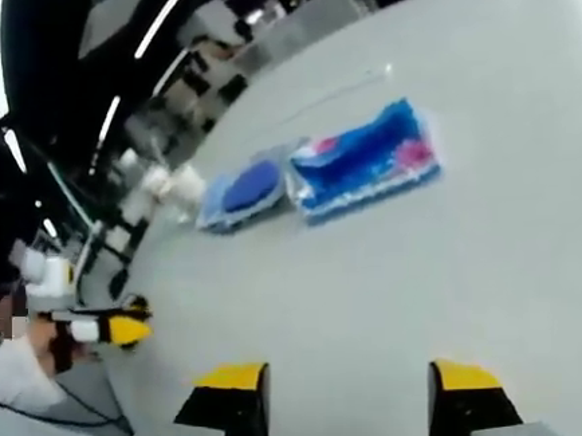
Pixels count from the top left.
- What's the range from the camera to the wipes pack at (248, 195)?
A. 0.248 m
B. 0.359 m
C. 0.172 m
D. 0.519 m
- B
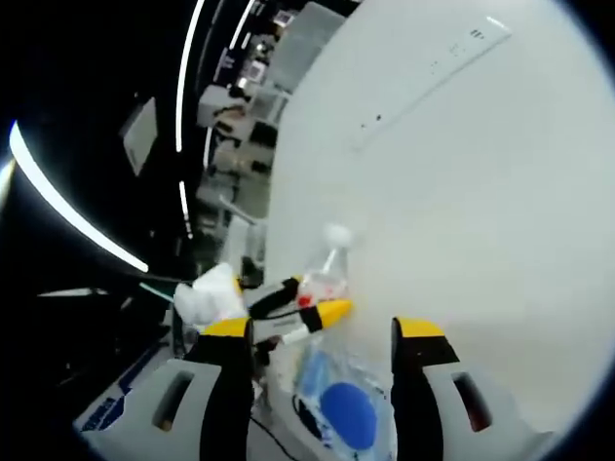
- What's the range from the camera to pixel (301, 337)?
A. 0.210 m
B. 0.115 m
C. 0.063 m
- A
